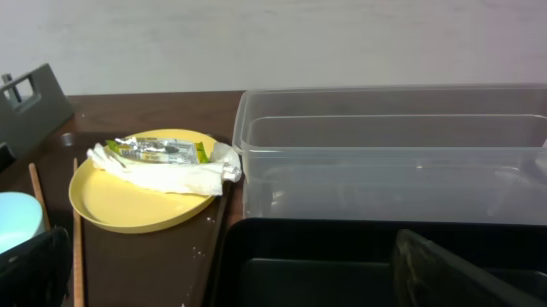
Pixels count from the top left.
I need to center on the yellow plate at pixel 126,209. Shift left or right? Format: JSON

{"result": "left"}

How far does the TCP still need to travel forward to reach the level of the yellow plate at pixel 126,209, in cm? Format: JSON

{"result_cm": 22.1}

